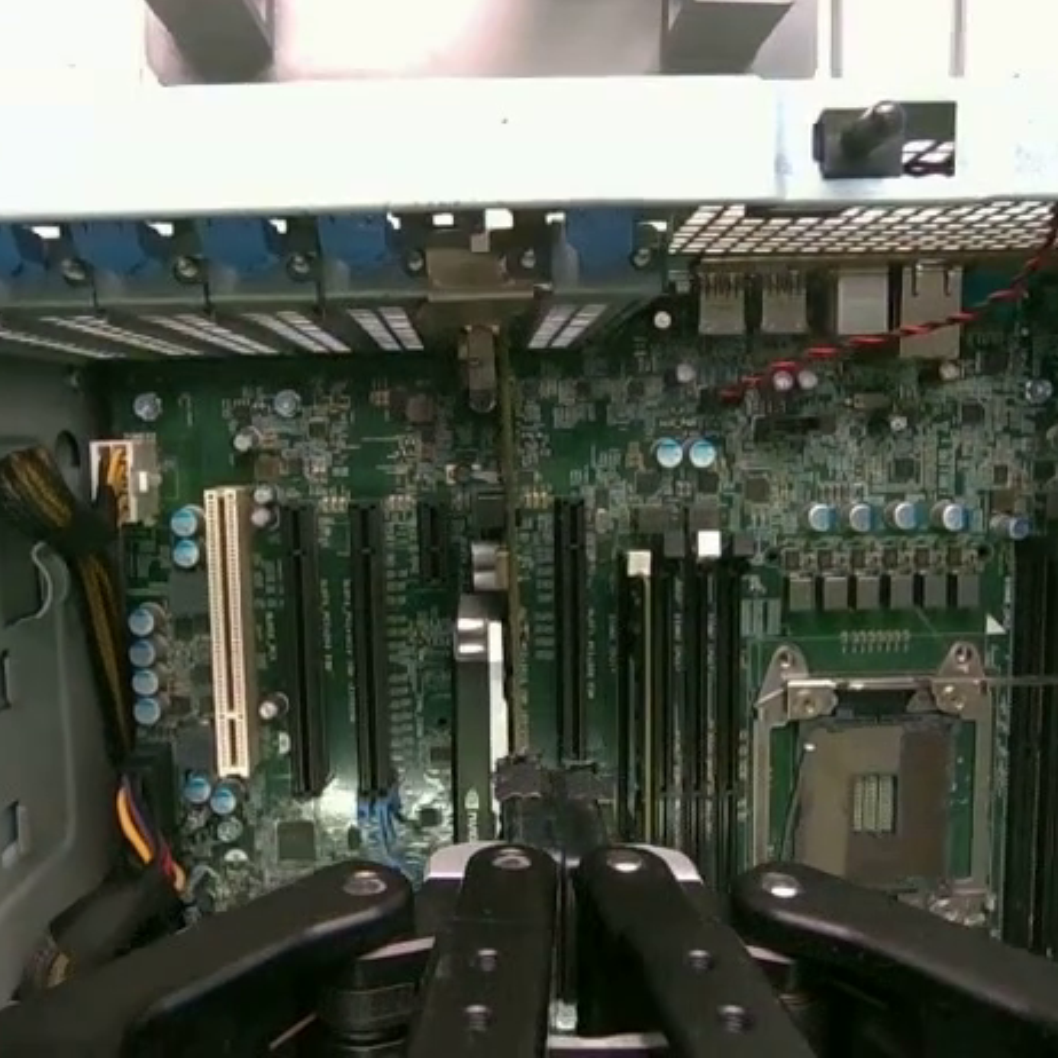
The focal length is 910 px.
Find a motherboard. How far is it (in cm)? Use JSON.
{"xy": [697, 555], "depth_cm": 25.9}
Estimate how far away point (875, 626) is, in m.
0.279
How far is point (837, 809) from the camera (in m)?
0.283
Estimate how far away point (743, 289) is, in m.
0.254
